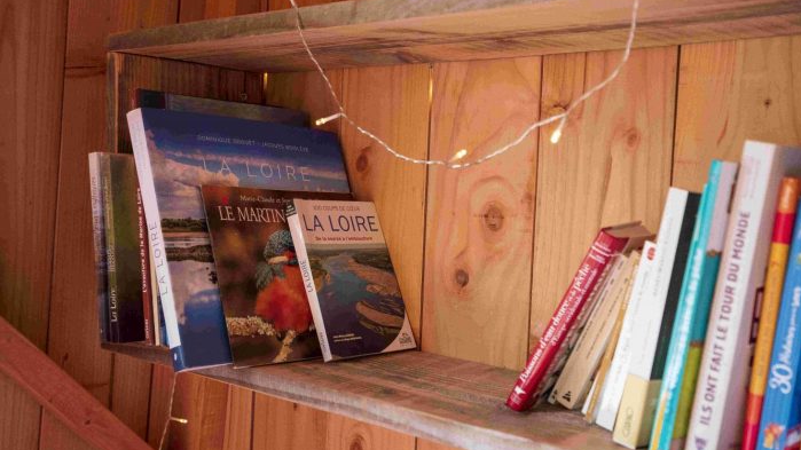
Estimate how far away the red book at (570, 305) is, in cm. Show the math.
Opposite edges: (633, 222), (510, 409)
True span: about 22.3 cm
Apparent span = sqrt((633 - 510)^2 + (409 - 222)^2) = 224 px
Focal length: about 810 px
Distance = focal length * true span / apparent span = 810 * 22.3 / 224 = 80.6 cm
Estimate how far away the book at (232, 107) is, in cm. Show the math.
Opposite edges: (133, 97), (310, 117)
True span: about 25.5 cm
Apparent span = sqrt((310 - 133)^2 + (117 - 97)^2) = 178 px
Distance = focal length * true span / apparent span = 810 * 25.5 / 178 = 116.0 cm
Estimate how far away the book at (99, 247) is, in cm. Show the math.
Opposite edges: (95, 152), (101, 342)
True span: about 25.6 cm
Apparent span = sqrt((101 - 95)^2 + (342 - 152)^2) = 190 px
Distance = focal length * true span / apparent span = 810 * 25.6 / 190 = 109.1 cm
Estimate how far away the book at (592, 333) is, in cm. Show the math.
Opposite edges: (639, 253), (562, 406)
True span: about 17.3 cm
Apparent span = sqrt((639 - 562)^2 + (406 - 253)^2) = 171 px
Distance = focal length * true span / apparent span = 810 * 17.3 / 171 = 81.9 cm
